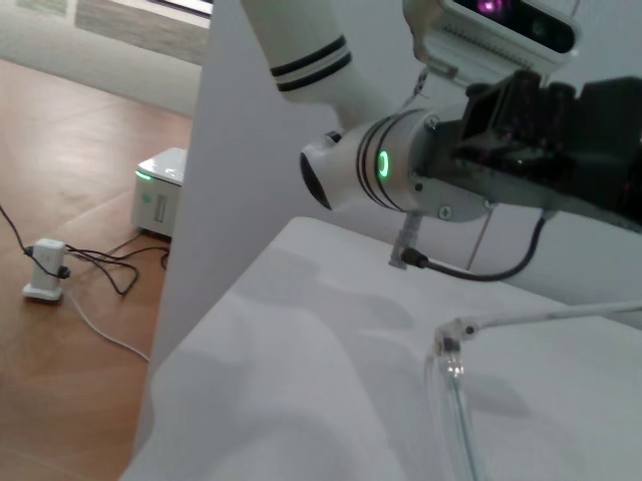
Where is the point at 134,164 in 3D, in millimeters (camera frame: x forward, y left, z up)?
(2736, 864, 348)

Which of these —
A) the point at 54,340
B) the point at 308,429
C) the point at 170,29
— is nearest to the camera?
the point at 308,429

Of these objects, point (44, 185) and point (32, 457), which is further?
point (44, 185)

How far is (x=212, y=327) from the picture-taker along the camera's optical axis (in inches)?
18.15

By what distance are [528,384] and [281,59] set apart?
13.55 inches

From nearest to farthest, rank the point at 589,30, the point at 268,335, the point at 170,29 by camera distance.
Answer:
the point at 268,335
the point at 589,30
the point at 170,29

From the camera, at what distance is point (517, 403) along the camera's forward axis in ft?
1.624

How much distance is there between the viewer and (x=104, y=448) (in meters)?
1.277

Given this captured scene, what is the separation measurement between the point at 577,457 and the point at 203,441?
0.278 m

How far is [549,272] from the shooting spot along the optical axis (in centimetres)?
72.6

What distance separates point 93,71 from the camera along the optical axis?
368.6cm

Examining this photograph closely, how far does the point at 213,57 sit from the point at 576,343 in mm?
520

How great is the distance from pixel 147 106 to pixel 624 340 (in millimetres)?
3390

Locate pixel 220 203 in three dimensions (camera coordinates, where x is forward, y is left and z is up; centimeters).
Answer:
(79.0, 14.0, 5.0)

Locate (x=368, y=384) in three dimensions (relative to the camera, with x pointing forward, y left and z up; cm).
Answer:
(45.3, -3.1, -10.6)

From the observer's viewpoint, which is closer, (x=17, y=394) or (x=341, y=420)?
(x=341, y=420)

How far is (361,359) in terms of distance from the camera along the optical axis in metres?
0.481

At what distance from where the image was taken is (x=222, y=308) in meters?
0.490

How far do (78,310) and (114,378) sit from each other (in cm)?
29.6

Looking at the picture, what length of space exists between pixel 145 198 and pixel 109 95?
5.841ft

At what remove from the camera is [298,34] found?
38.6 centimetres

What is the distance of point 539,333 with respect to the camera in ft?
2.089

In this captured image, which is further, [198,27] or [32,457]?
[198,27]
